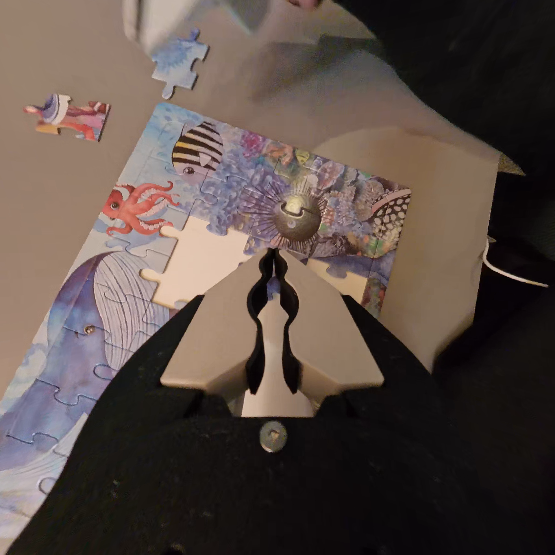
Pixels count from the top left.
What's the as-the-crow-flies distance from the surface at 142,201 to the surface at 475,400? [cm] Close to 26.0 cm.
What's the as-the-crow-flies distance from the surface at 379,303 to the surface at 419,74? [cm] Close to 18.6 cm.
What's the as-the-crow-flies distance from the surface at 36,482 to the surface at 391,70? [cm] Close to 39.6 cm.
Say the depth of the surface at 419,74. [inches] It's 7.3 in away.
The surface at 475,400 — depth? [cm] It's about 14.2 cm away.
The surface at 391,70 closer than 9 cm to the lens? No
